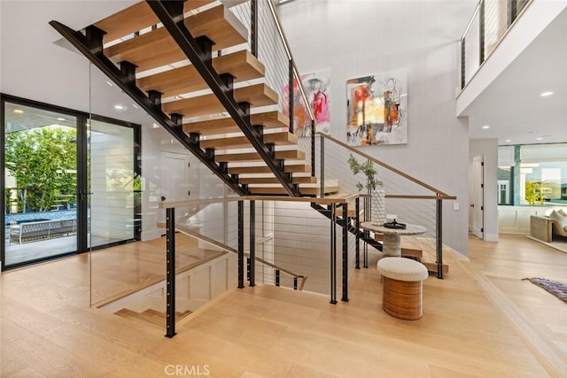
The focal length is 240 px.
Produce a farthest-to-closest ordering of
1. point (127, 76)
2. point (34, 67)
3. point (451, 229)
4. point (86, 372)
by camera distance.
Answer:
point (451, 229) → point (34, 67) → point (127, 76) → point (86, 372)

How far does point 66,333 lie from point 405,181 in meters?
4.91

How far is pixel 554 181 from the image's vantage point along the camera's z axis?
645 cm

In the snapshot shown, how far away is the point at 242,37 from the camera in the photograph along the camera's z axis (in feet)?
5.83

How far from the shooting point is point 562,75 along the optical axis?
8.77 ft

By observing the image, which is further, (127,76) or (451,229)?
(451,229)

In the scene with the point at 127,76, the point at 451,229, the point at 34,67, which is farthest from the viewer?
the point at 451,229

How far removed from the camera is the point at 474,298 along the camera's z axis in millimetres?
2498

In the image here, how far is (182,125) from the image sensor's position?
2648mm

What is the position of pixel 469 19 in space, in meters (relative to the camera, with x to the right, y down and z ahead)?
(3.12, -2.83, 4.09)

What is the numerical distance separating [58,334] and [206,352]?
134 cm

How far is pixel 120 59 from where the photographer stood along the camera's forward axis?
6.72 feet

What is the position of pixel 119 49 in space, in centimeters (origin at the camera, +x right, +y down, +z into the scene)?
(-129, -110, 193)

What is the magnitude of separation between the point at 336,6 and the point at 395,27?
1.35 m

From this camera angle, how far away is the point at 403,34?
452 cm

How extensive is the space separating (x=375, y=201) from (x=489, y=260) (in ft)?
9.14

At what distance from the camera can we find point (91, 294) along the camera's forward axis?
260 centimetres

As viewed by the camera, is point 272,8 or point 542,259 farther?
point 542,259

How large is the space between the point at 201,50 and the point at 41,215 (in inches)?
166

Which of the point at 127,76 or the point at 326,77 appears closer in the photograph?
the point at 127,76

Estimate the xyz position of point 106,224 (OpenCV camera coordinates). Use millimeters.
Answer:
(-2395, 480, 3316)

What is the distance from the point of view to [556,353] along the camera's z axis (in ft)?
5.79

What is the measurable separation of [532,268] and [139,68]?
5942 millimetres
